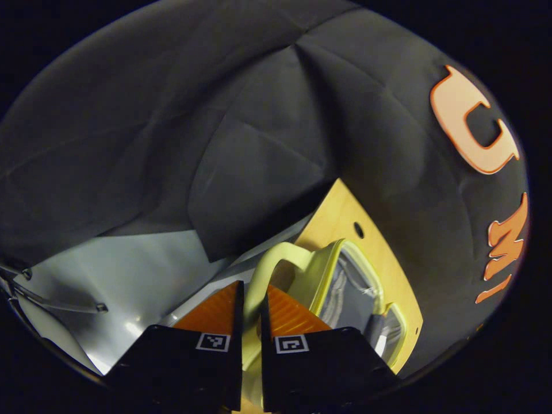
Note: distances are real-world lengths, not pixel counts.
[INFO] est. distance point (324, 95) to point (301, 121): 12.0 cm
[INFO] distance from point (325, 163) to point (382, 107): 28.4 cm
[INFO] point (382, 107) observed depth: 36.3 cm
